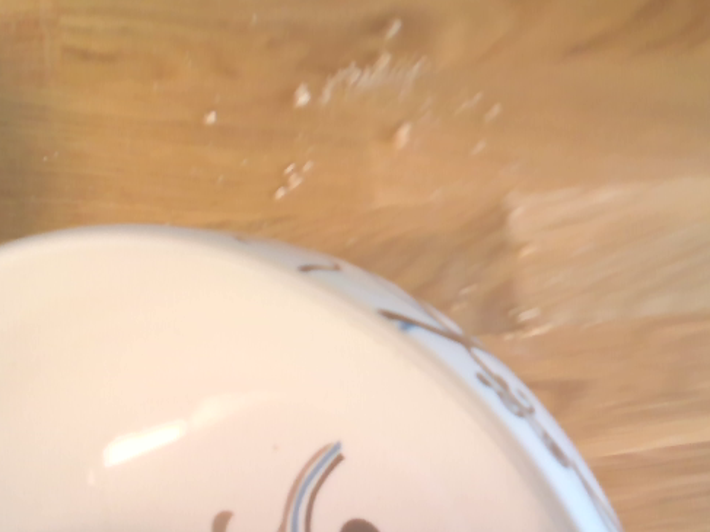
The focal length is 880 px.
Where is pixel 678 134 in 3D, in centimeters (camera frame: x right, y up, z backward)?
(12.5, 5.1, -33.6)

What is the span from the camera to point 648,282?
33.0 cm

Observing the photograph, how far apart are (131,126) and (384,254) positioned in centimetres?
9.7

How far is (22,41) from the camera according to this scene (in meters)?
0.300

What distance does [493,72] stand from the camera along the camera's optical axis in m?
0.326

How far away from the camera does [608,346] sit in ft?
1.070

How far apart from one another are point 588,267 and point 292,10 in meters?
0.143

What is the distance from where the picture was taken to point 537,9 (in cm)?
33.1

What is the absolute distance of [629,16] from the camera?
33.7 cm

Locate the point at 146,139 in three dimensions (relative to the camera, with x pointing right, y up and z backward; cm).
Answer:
(-7.1, 4.3, -30.5)

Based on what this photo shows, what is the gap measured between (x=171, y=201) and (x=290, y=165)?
4.3 centimetres

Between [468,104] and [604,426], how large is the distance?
129mm

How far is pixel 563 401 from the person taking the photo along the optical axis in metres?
0.322

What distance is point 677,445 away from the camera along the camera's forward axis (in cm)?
32.7

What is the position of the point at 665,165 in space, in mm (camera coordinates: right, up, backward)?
(119, 39, -335)

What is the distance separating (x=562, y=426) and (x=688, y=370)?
54 millimetres

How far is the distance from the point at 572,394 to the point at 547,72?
4.75 inches

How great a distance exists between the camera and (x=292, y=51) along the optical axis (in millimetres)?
315
